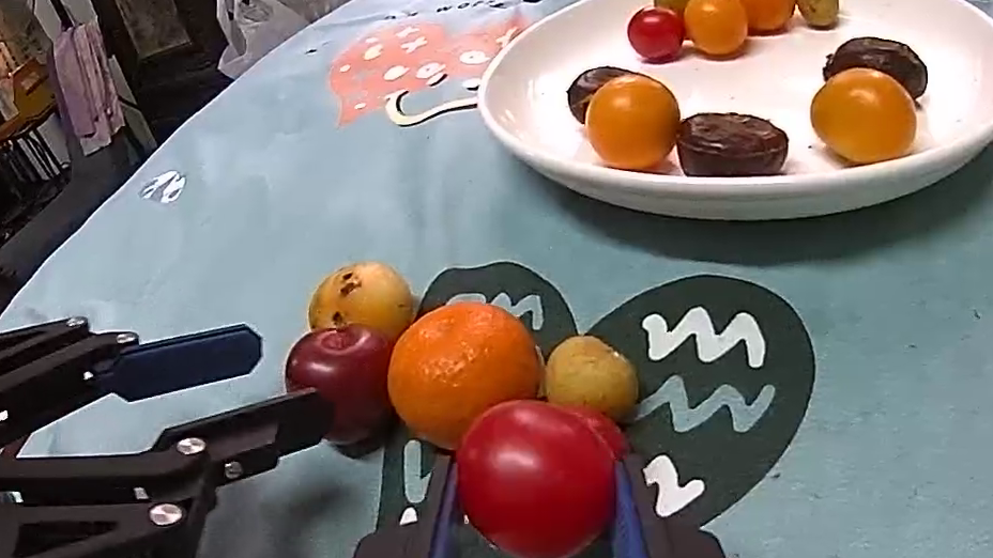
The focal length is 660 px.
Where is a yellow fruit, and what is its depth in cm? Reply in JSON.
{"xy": [589, 372], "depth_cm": 18.1}
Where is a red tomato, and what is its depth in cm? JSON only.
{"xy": [654, 30], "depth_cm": 32.4}
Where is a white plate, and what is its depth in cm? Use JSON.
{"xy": [975, 64], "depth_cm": 24.7}
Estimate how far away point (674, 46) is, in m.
0.33
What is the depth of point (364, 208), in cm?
31.4
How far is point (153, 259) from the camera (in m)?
0.35
